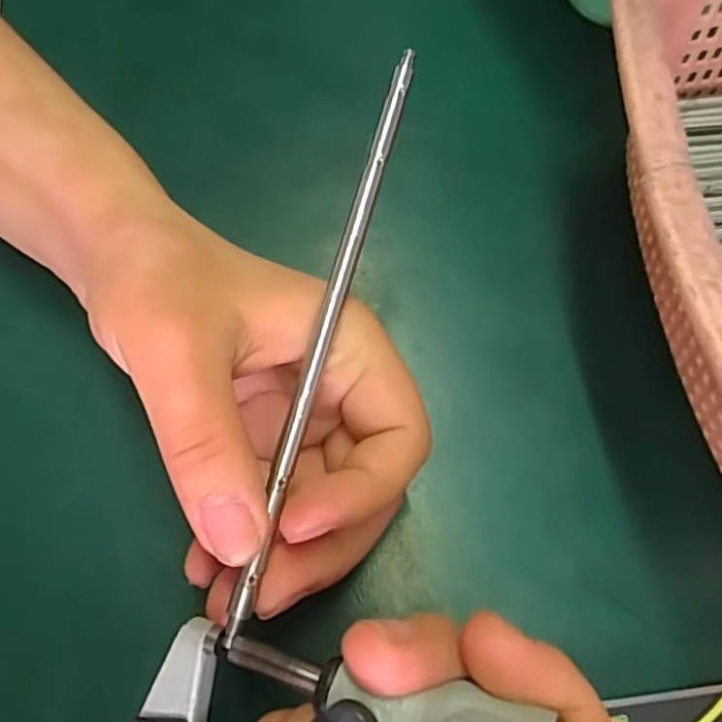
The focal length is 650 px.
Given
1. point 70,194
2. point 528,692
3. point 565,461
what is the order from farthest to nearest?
point 565,461 → point 70,194 → point 528,692

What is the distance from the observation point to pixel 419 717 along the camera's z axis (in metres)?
0.126

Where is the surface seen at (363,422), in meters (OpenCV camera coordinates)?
(0.001, 0.016, 0.169)

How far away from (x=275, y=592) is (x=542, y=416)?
0.120 metres

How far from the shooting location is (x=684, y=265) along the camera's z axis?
0.535 feet

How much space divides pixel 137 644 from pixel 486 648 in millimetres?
127

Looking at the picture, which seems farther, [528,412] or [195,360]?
[528,412]

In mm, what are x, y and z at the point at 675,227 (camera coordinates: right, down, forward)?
(80, -34, 166)

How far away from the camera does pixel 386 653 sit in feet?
0.414

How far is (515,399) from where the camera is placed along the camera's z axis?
0.234 meters

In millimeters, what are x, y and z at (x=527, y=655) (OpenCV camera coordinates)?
(32, 56, 124)

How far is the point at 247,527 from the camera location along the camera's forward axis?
150mm

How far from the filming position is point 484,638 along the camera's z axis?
125 mm

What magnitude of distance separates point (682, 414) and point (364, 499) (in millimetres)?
126

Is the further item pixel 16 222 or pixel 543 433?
pixel 543 433

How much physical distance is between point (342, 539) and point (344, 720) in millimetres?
48

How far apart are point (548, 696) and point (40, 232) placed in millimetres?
184

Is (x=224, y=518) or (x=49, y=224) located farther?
(x=49, y=224)

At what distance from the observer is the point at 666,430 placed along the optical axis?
221 millimetres

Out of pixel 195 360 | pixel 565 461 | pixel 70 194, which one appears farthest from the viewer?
pixel 565 461

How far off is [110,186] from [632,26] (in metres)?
0.161

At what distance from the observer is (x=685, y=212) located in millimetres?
169

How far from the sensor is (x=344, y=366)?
17.1 centimetres
